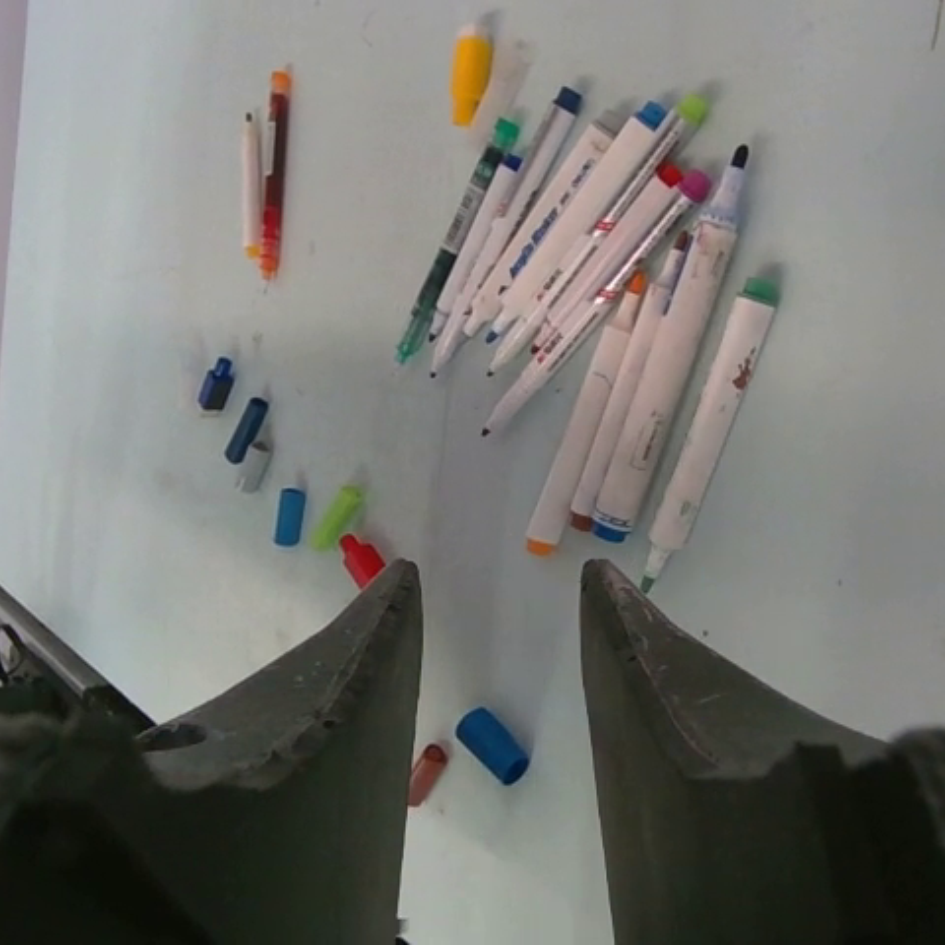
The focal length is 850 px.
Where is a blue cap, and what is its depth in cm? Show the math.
Pixel: (481, 733)
Edges: (464, 716), (523, 775)
Size in the image = √((523 - 464)² + (775 - 716)²) = 83 px
True size ≈ 3.4 cm
Depth = focal length · true size / size in the image = 850 · 3.4 / 83 = 34.8 cm
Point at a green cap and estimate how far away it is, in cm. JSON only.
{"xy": [758, 290], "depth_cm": 27.1}
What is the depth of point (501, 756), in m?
0.34
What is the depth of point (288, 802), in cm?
6.4
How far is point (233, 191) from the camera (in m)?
0.52
